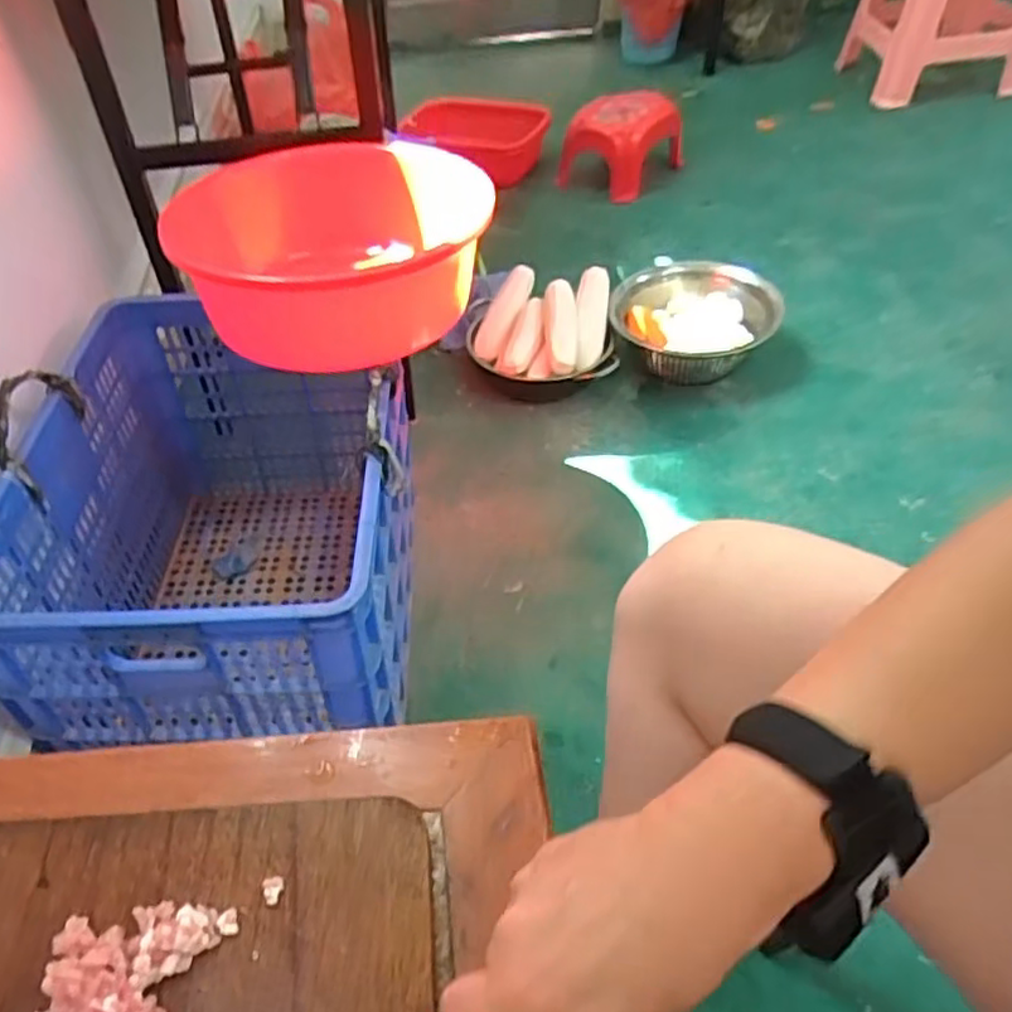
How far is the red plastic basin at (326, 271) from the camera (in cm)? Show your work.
Edge pixels: (158, 221), (492, 221)
True size ~ 42.7 cm
Size in the image = 492 - 158 = 334 px
Focal length ~ 770 px
Depth = focal length * true size / size in the image = 770 * 42.7 / 334 = 98.4 cm
